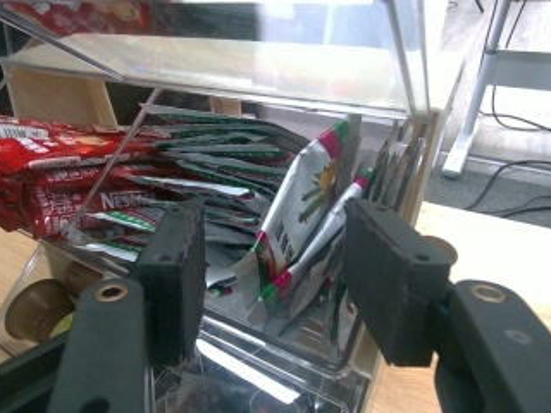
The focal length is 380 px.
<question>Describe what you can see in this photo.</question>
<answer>An open clear organizer on a light wooden table holds red packets on the left and rows of thin sachets in the middle and on the right. The two dark fingers of a gripper reach in from the bottom of the picture. Brown capsule-like items sit at the lower left, and cables lie on the floor at the right.</answer>
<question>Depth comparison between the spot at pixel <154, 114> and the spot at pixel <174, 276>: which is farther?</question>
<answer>the spot at pixel <154, 114></answer>
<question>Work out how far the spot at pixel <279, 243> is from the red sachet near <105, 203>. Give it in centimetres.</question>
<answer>9.2 centimetres</answer>
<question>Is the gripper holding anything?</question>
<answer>No, it doesn't appear to be holding anything.</answer>
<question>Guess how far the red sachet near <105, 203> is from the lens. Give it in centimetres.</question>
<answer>17.3 centimetres</answer>
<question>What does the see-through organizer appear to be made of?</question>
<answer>Clear plastic</answer>
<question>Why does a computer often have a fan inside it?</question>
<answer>The fan moves air through the computer to keep its parts from overheating.</answer>
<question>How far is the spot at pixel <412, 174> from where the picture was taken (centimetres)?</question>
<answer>13.2 centimetres</answer>
